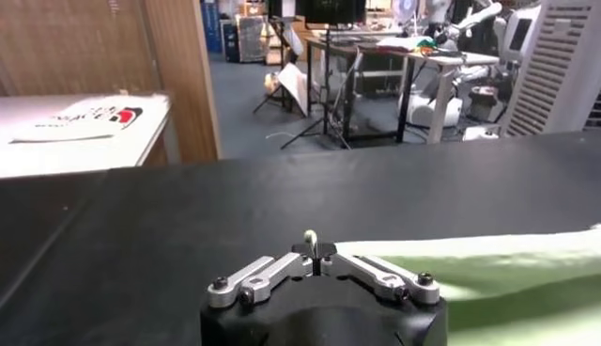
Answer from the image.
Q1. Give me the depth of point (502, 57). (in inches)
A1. 70.3 inches

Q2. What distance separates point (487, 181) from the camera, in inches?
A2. 19.4 inches

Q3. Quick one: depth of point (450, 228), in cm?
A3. 39.6 centimeters

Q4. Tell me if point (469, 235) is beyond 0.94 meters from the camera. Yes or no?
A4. no

